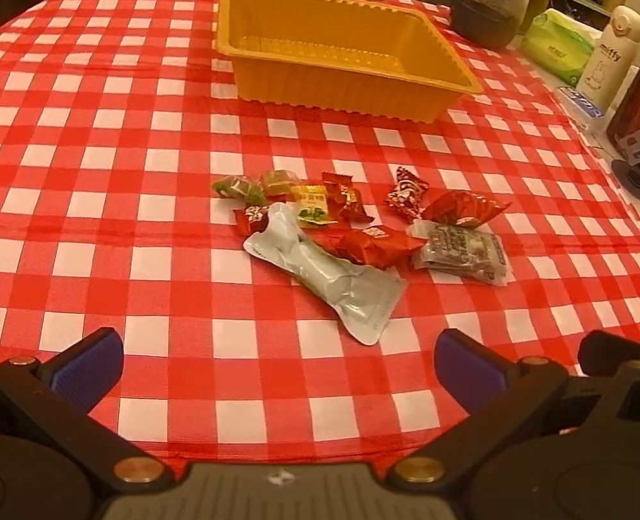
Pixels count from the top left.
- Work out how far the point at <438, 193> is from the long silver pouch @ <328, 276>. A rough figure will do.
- Just about 17 cm.
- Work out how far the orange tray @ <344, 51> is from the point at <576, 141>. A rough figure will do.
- Just about 34 cm.
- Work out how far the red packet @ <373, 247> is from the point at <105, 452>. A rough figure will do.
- Just about 28 cm.
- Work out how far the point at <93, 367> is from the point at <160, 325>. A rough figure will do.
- Just about 18 cm.
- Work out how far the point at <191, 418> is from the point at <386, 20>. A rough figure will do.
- Just about 53 cm.
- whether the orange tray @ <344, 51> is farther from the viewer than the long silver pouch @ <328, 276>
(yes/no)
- Yes
